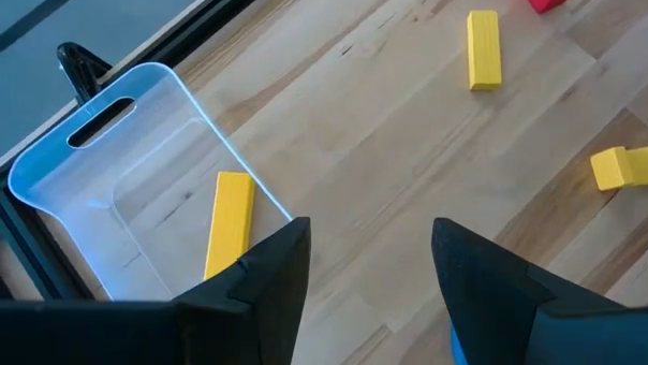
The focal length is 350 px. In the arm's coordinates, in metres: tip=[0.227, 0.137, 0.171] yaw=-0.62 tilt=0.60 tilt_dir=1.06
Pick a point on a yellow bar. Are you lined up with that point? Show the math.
Yellow bar: pixel (229, 224)
Spot straight below the gripper: (376, 252)
Offset right in the image ≈ -0.120 m
Offset up in the image ≈ 0.022 m
Image right, in the arm's axes = (cos(yaw), sin(yaw)) = (cos(-0.62), sin(-0.62)) = (0.814, -0.581)
Image up, in the arm's axes = (-sin(yaw), cos(yaw)) = (0.581, 0.814)
Move = offset right · image right + offset up · image up = -0.120 · (0.814, -0.581) + 0.022 · (0.581, 0.814) = (-0.085, 0.088) m
Target = tip + move = (0.227, 0.137) + (-0.085, 0.088) = (0.142, 0.225) m
Length of the move = √((-0.085)² + 0.088²) = 0.122 m
Lined up (within 0.02 m)? 0.122 ≥ 0.02, so no
